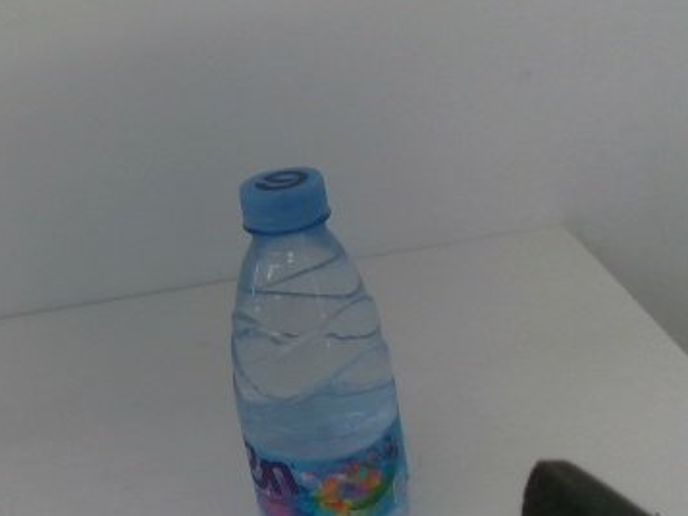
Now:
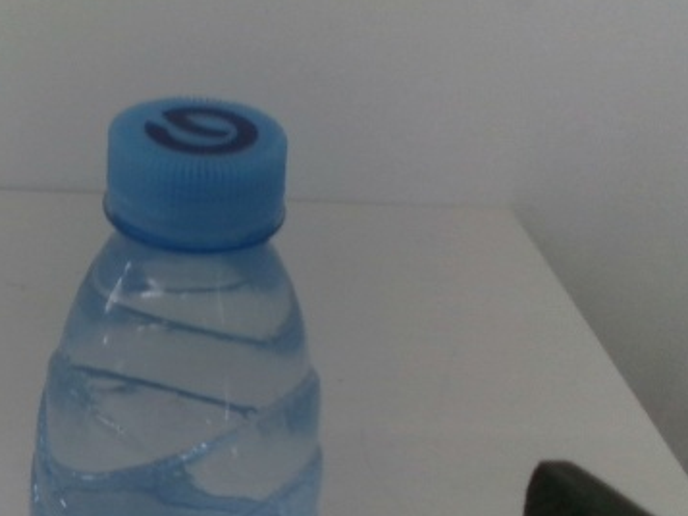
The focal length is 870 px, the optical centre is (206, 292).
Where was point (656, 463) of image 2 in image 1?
[679, 366]
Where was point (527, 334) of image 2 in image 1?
[577, 305]
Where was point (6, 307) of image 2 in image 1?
[189, 358]
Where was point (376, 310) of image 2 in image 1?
[457, 311]
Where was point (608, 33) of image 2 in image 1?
[595, 78]
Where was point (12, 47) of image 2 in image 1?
[161, 188]
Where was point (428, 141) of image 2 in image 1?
[480, 188]
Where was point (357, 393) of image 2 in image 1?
[447, 363]
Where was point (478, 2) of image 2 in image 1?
[487, 80]
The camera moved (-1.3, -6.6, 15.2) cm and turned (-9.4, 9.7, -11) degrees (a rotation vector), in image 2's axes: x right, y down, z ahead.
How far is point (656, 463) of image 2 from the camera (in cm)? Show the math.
Same point in image 1: (679, 366)
Lens distortion: small
With the camera's turn undone = (679, 366) rotated by (9.4, -9.7, 11) degrees = (493, 292)
Parallax in y = 292 - 463 = -171 px
Pixels from centre = 292 - 292 = 0 px
Depth = (focal length * move down - pixels from centre * move ahead) / parallax = (870 * (-6.6) - 0 * 15.2) / (-171) = (-5742 - 0) / (-171) = -5742 / (-171) = 33.6 cm
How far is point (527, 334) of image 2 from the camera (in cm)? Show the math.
Same point in image 1: (577, 305)
Lens distortion: small
With the camera's turn undone = (577, 305) rotated by (9.4, -9.7, 11) degrees = (420, 219)
Parallax in y = 219 - 334 = -115 px
Pixels from centre = 219 - 292 = -73 px
Depth = (focal length * move down - pixels from centre * move ahead) / parallax = (870 * (-6.6) - (-73) * 15.2) / (-115) = (-5742 - (-1109.6)) / (-115) = -4632.4 / (-115) = 40.3 cm
